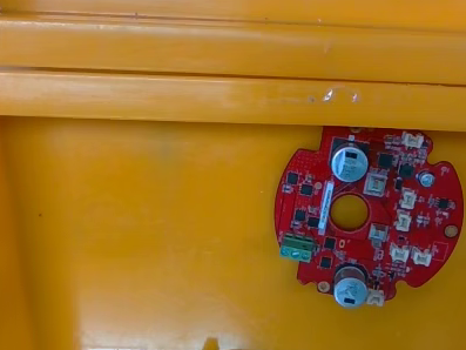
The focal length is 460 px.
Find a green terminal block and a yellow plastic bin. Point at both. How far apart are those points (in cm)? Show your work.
Green terminal block: at (290, 247), depth: about 22.5 cm
Yellow plastic bin: at (156, 56), depth: about 15.0 cm
Gap across the image: about 8.3 cm
Depth gap = 22.5 - 15.0 = 7.5 cm
Straight-line distance = sqrt(gap across the image^2 + depth gap^2) = sqrt(8.3^2 + 7.5^2) = 11.2 cm
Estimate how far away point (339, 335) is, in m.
0.259
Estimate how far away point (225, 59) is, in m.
0.151
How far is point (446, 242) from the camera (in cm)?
22.4
